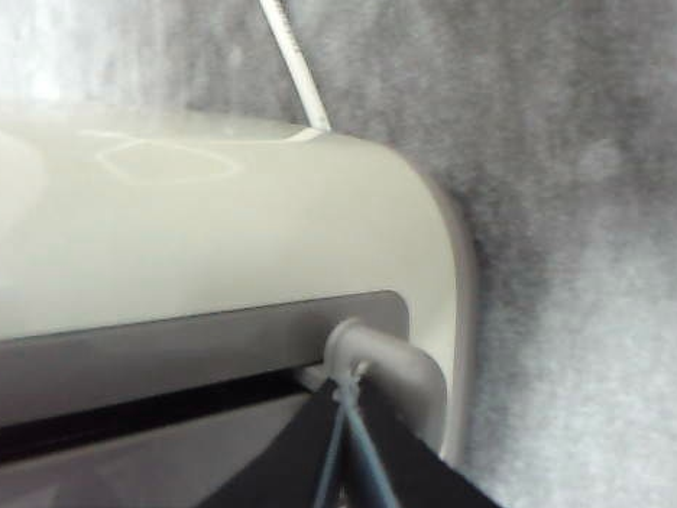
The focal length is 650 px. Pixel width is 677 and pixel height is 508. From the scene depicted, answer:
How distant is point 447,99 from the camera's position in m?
0.204

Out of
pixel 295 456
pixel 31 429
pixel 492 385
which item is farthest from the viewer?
pixel 492 385

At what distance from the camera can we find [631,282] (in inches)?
6.50

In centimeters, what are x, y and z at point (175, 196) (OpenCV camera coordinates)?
(-3.4, -1.2, 13.9)

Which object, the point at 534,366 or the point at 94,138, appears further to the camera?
the point at 534,366

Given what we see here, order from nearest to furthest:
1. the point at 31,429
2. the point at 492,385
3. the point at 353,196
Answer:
the point at 31,429, the point at 353,196, the point at 492,385

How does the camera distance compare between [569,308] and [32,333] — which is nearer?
[32,333]

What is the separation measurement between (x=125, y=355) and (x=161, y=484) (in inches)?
1.11

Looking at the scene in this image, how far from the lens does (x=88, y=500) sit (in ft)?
0.401

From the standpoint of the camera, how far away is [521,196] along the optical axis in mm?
184

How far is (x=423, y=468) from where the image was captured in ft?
0.302

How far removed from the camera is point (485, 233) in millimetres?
194

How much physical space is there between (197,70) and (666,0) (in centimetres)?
22.6

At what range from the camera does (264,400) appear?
0.146 m

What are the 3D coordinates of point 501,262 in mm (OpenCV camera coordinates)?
(48, 3, 191)

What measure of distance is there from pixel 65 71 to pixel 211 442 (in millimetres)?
382

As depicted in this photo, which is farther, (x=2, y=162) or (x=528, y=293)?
(x=528, y=293)

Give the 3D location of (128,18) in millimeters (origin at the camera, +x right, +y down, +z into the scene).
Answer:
(-116, -131, 369)

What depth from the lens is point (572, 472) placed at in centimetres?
17.9

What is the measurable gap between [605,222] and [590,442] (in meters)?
0.060

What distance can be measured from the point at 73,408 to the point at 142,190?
0.147 feet

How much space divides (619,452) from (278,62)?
194 mm

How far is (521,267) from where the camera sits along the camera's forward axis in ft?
0.610
